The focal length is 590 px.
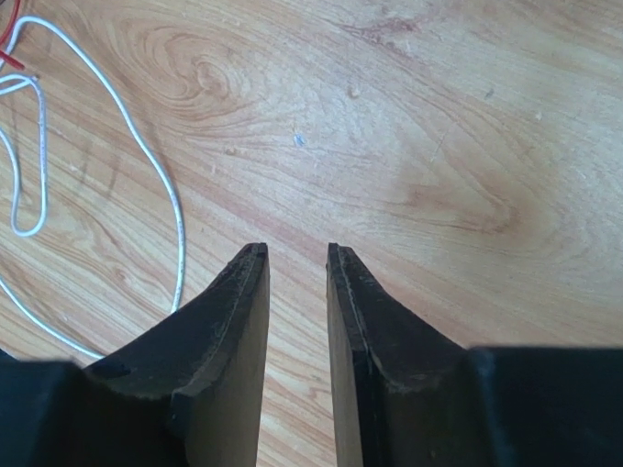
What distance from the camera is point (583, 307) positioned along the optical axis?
0.593 ft

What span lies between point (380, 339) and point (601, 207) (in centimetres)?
11.4

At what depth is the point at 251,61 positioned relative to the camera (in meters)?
0.198

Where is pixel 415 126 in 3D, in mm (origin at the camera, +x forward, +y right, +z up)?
(184, 32, 34)

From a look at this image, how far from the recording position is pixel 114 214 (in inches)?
9.35

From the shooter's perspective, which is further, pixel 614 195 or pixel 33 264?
pixel 33 264

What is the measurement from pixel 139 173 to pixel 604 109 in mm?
162

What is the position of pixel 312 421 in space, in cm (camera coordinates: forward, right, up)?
(22.8, 0.0, -7.1)

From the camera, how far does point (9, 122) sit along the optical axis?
0.245 m

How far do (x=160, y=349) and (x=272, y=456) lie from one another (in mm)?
172

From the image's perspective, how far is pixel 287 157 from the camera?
20.3 cm

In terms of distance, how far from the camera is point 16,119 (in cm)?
24.4

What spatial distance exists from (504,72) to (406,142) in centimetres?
3.6

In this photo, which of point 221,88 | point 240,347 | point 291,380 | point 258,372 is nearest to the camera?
point 240,347

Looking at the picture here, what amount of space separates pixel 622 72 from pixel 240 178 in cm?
12.4

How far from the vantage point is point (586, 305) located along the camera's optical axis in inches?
7.10

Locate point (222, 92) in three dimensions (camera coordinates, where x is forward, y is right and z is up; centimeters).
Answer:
(20.5, -3.1, 5.0)

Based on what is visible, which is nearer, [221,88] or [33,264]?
[221,88]

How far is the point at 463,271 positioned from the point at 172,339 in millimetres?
125

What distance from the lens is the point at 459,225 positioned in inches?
7.39

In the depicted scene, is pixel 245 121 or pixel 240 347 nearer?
pixel 240 347

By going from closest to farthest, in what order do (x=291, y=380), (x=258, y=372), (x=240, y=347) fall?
(x=240, y=347) < (x=258, y=372) < (x=291, y=380)

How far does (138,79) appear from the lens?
217 mm
